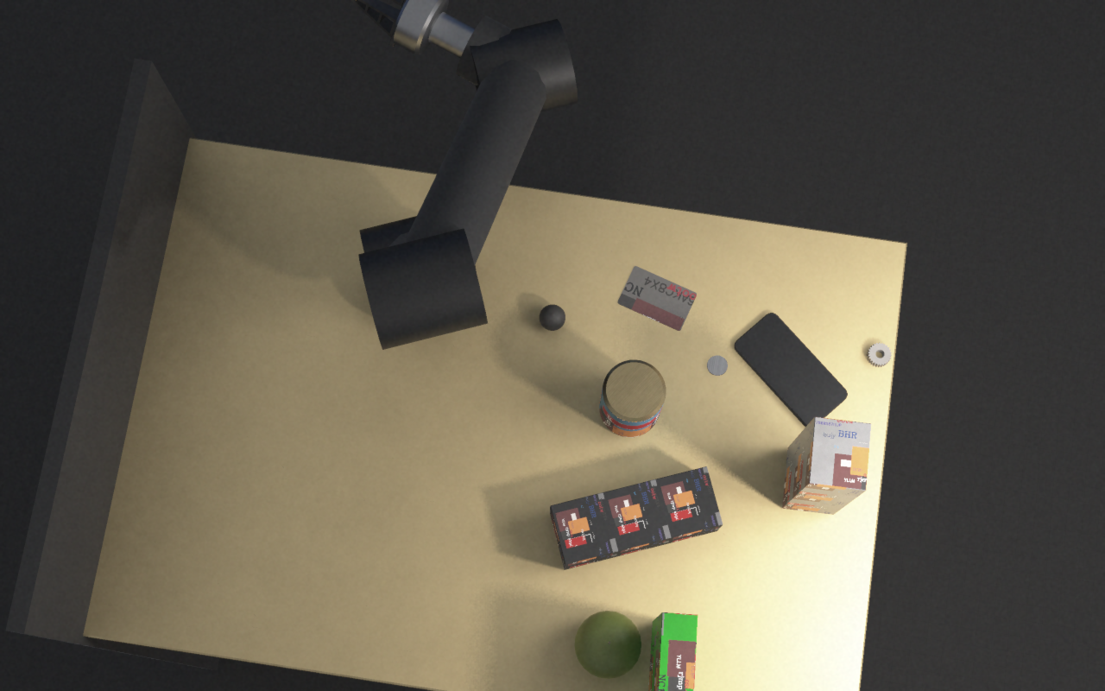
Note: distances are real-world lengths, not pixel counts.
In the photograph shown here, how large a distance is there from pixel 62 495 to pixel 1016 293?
1786mm

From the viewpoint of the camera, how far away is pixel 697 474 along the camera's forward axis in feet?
6.297

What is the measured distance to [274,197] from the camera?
2.063 m

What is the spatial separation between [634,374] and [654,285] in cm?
17.8

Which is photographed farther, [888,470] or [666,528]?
[888,470]

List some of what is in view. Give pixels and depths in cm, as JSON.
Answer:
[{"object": "box", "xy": [635, 517], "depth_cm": 190.7}, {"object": "card", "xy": [657, 298], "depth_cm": 203.6}]

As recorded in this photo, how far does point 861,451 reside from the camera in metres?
1.789

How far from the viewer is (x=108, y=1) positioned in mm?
3028

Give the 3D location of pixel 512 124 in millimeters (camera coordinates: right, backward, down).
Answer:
(-46, -1875, -252)

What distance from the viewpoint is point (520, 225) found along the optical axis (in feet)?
6.750

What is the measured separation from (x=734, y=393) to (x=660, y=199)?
992 mm

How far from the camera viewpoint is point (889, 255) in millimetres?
2052

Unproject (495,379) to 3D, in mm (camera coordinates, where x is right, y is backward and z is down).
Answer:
(-71, -2012, 42)

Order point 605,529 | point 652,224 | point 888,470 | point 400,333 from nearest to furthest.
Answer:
point 400,333 < point 605,529 < point 652,224 < point 888,470

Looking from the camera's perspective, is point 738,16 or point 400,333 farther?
point 738,16

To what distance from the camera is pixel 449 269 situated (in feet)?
5.473

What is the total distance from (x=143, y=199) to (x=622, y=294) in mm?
589

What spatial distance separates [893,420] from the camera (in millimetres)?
2859
